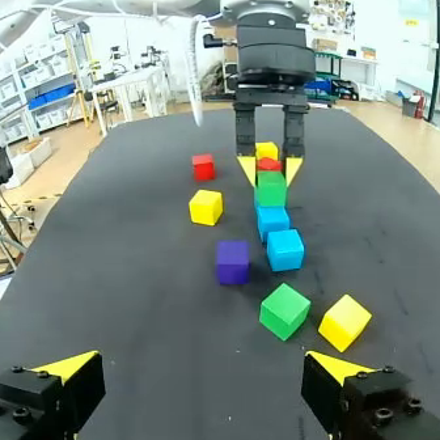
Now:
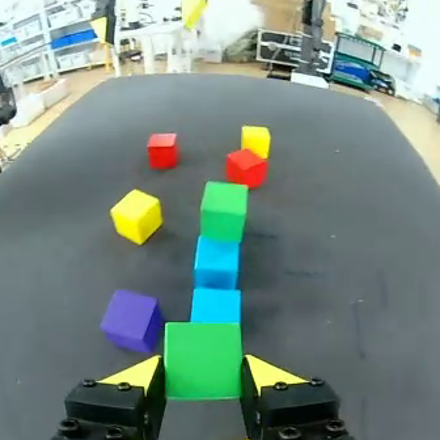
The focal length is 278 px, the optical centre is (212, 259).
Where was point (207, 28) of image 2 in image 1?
[173, 69]
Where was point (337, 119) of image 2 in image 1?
[317, 129]
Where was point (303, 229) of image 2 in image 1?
[317, 201]
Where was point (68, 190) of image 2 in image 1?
[134, 203]
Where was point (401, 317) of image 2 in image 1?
[398, 239]
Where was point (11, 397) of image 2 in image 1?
[135, 346]
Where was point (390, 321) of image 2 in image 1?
[392, 242]
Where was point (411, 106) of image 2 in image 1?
[376, 106]
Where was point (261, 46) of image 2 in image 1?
[227, 79]
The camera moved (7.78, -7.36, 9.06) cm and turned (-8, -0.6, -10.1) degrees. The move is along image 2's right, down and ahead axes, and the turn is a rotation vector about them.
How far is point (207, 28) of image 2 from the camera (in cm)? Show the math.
Same point in image 1: (173, 69)
Lens distortion: too large to triangulate
Depth by eye ≈ 273.0 cm
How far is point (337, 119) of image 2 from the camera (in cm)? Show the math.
Same point in image 1: (317, 129)
Lens distortion: too large to triangulate
Depth by eye ≈ 41.2 cm
